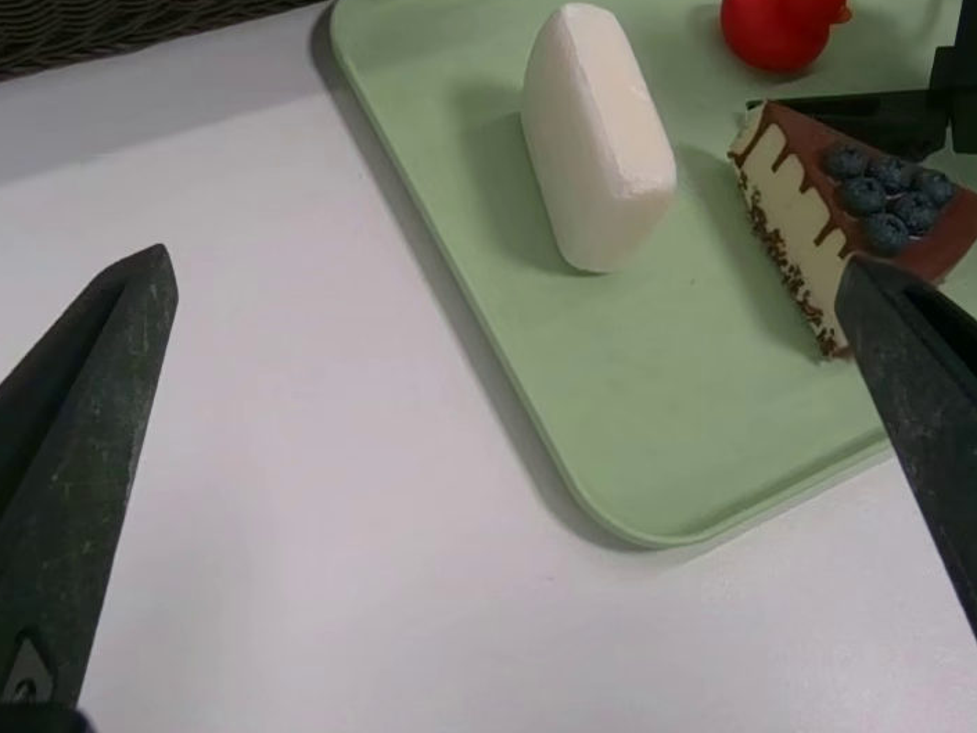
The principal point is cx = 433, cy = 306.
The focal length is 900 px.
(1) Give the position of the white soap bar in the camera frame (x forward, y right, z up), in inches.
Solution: (11.9, 2.1, 2.4)
